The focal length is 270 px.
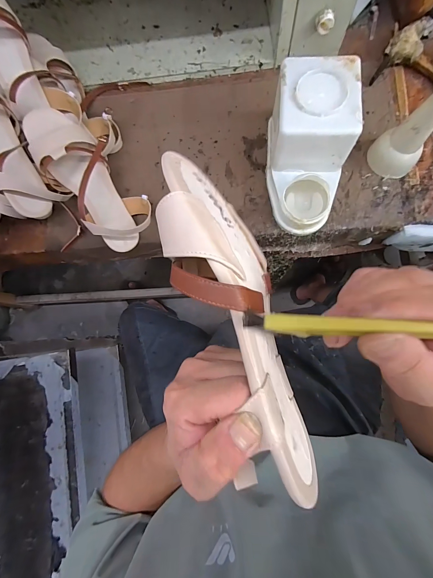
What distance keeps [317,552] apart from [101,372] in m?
0.897

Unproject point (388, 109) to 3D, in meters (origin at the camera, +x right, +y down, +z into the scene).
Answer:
(0.284, -0.296, 0.447)

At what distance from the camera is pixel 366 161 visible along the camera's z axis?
43.3 cm

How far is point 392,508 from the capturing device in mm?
230

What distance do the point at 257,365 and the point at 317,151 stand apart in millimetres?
328

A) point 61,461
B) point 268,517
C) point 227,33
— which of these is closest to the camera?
point 268,517

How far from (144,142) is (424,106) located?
40.9 centimetres

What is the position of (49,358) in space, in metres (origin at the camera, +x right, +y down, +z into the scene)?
(-0.414, 0.172, 0.674)

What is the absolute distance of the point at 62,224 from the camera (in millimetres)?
458

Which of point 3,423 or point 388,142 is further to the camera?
point 3,423

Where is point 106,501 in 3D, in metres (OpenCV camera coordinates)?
(-0.123, 0.236, 0.302)

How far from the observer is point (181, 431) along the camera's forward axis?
158 millimetres

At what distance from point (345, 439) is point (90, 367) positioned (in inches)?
33.32

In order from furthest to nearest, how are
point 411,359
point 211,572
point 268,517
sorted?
1. point 268,517
2. point 211,572
3. point 411,359

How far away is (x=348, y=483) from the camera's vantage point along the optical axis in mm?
264

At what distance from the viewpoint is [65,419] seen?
646 millimetres

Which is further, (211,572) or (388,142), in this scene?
(388,142)

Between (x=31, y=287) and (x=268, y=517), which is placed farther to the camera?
(x=31, y=287)

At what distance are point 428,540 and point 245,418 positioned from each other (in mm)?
195

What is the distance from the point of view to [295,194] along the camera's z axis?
41.5cm

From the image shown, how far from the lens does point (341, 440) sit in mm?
325

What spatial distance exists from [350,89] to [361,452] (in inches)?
16.87

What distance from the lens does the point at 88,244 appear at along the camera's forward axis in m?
0.457
